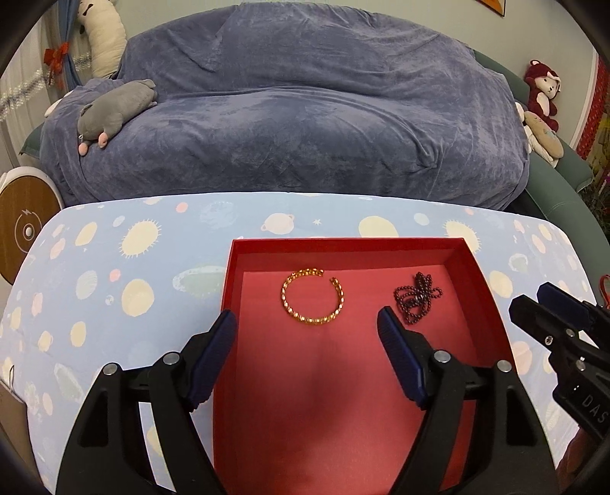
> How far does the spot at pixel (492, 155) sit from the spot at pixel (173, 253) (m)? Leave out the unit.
1.086
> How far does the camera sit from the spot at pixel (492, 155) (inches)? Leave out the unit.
26.7
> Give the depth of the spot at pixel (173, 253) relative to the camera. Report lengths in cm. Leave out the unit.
24.6
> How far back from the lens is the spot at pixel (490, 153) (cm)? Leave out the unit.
67.7
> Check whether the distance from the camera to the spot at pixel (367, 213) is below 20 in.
Yes.
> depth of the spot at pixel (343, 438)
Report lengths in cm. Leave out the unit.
13.8
